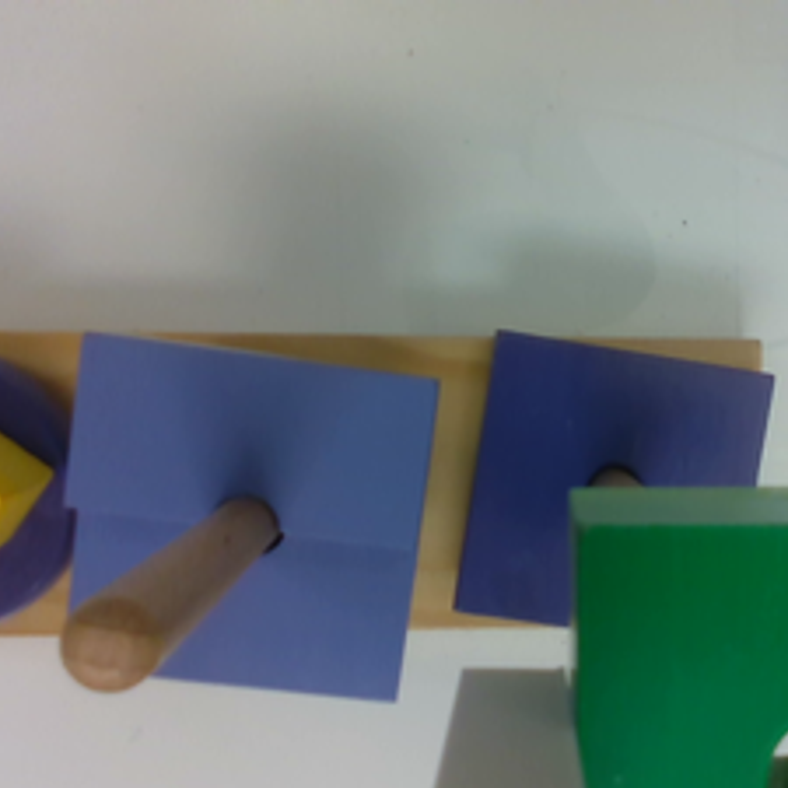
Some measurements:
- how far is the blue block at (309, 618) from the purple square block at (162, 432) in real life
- 5.3 centimeters.
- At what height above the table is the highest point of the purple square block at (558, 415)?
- 3.7 centimeters.
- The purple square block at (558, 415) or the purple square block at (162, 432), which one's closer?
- The purple square block at (162, 432).
